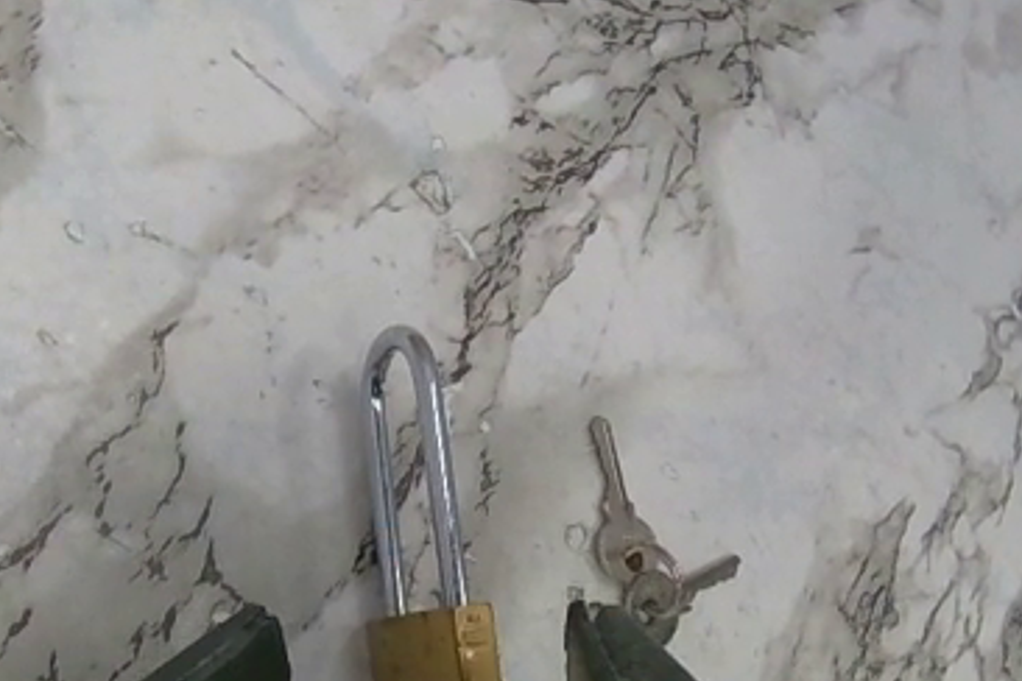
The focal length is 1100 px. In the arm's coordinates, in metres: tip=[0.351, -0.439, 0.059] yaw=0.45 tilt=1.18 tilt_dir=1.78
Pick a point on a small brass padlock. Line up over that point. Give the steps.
Small brass padlock: at (439, 679)
Where the gripper would land: (313, 653)
Gap right in the picture ≈ 0.013 m
Gap up in the picture ≈ -0.005 m
Picture right, in the arm's axes = (cos(yaw), sin(yaw)) = (cos(0.45), sin(0.45)) = (0.900, 0.435)
Picture up, in the arm's axes = (-sin(yaw), cos(yaw)) = (-0.435, 0.900)
Move = gap right × picture right + gap up × picture up = 0.013 × (0.900, 0.435) + (-0.005) × (-0.435, 0.900) = (0.014, 0.001) m
Target = tip + move = (0.351, -0.439) + (0.014, 0.001) = (0.365, -0.438) m
Length of the move = √(0.014² + 0.001²) = 0.014 m
Lined up before the move (within 0.02 m)? 0.014 < 0.02, so yes
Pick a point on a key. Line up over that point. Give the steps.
Key: at (624, 545)
Where the gripper would land: (313, 653)
Gap right in the picture ≈ 0.064 m
Gap up in the picture ≈ 0.024 m
Picture right, in the arm's axes = (cos(yaw), sin(yaw)) = (cos(0.45), sin(0.45)) = (0.900, 0.435)
Picture up, in the arm's axes = (-sin(yaw), cos(yaw)) = (-0.435, 0.900)
Move = gap right × picture right + gap up × picture up = 0.064 × (0.900, 0.435) + 0.024 × (-0.435, 0.900) = (0.047, 0.049) m
Target = tip + move = (0.351, -0.439) + (0.047, 0.049) = (0.398, -0.390) m
Length of the move = √(0.047² + 0.049²) = 0.068 m
Lined up before the move (within 0.02 m)? 0.068 ≥ 0.02, so no
